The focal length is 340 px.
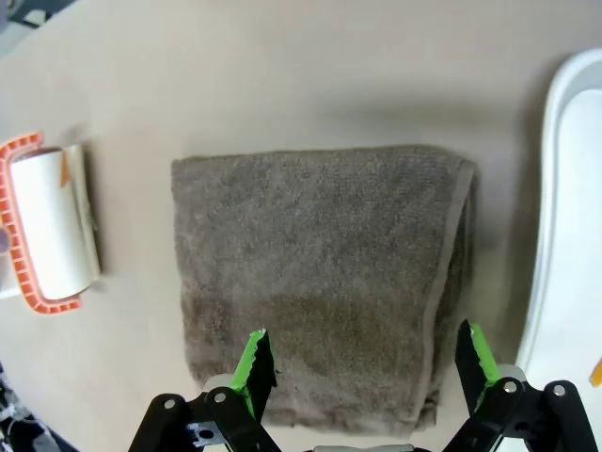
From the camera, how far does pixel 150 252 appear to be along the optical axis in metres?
0.223

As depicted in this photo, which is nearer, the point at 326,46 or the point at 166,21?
the point at 326,46

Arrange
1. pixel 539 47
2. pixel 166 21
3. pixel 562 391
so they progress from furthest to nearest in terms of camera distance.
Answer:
pixel 166 21
pixel 539 47
pixel 562 391

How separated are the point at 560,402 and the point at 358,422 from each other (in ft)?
0.391

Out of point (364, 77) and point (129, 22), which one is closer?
point (364, 77)

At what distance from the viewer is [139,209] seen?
0.218 metres

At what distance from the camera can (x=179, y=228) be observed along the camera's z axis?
0.605 feet

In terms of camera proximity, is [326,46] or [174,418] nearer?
[174,418]

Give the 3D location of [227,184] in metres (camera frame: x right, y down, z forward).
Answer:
(-0.035, -0.026, 0.170)

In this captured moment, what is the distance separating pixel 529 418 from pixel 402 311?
0.083m

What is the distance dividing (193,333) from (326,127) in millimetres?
135

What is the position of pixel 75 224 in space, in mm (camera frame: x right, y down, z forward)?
(-157, -8, 210)

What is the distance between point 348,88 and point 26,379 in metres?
0.615

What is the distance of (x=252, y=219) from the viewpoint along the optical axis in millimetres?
170

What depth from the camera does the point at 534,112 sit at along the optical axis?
12.7cm

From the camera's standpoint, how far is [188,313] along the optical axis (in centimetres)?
18.8

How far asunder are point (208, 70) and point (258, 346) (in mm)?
153

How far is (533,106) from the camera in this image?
12.7cm

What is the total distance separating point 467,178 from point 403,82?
2.29 inches

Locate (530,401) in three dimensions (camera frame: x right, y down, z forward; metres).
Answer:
(0.070, 0.049, 0.077)

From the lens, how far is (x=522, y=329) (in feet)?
0.489

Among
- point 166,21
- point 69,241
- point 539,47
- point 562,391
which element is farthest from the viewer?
point 69,241

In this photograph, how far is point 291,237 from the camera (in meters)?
0.164
